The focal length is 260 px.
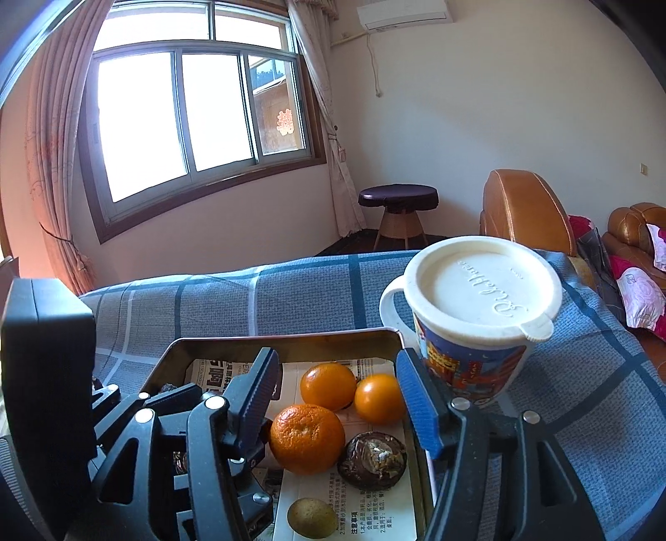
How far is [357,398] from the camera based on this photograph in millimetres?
156

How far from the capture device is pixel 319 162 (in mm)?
1985

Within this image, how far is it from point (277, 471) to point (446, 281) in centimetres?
16.5

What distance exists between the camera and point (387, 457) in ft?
0.38

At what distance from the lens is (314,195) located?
2020 mm

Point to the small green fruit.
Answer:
(312,517)

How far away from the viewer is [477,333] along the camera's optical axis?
0.10 meters

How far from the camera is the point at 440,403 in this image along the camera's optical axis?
0.07 meters

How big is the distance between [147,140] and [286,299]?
4.658ft

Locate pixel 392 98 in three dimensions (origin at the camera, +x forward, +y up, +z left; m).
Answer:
(1.743, 1.631, -0.491)

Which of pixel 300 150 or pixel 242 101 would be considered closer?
pixel 242 101

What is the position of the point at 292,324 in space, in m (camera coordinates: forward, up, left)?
(0.236, -0.036, 0.040)

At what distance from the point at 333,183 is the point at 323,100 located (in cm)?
76.9

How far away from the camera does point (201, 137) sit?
1.20 meters

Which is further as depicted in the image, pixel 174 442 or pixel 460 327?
pixel 460 327

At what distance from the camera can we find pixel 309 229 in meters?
2.04

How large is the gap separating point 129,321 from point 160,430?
30.3cm

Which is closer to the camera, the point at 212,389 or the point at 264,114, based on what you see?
the point at 212,389
